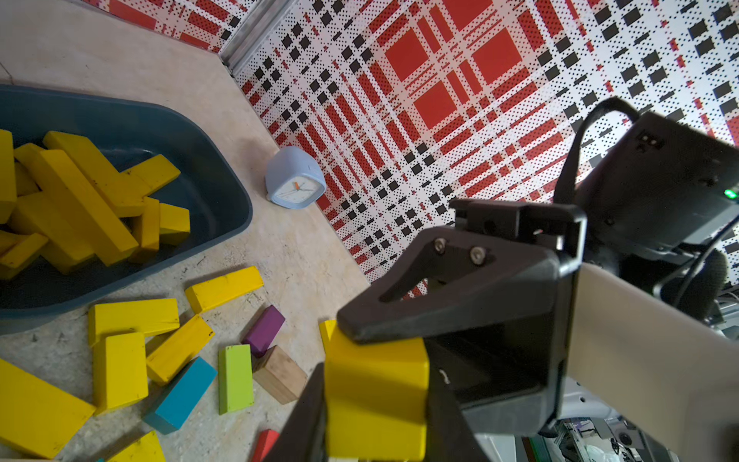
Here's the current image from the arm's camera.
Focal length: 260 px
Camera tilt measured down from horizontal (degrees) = 22
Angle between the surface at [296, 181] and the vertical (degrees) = 1
